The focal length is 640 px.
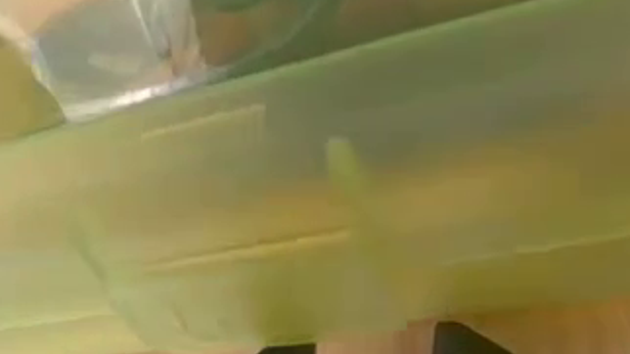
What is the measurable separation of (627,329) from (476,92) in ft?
0.174

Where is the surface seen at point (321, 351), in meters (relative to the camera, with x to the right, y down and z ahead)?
(0.001, 0.033, 0.119)

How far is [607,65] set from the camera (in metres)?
0.071

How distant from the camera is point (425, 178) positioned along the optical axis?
0.077 m

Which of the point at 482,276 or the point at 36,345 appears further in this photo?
the point at 36,345

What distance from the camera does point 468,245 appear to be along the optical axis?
0.285 feet

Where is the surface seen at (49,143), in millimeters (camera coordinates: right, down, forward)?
(-38, -5, 94)

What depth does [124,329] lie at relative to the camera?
113 millimetres

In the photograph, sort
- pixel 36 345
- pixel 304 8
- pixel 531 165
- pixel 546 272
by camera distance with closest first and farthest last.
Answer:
pixel 531 165, pixel 546 272, pixel 36 345, pixel 304 8

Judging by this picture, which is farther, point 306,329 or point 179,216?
point 306,329

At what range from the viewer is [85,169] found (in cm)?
8.9

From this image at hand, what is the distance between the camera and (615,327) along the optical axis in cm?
10.1

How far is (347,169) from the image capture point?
78mm

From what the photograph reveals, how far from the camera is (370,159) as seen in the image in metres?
0.077

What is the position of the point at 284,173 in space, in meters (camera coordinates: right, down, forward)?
(-0.004, 0.000, 0.080)

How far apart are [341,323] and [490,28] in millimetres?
58

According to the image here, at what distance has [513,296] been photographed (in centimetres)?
10.3

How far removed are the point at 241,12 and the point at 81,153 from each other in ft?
0.320

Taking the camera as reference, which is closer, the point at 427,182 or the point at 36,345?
the point at 427,182

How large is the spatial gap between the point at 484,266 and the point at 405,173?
26mm

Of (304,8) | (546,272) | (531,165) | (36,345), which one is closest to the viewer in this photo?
(531,165)
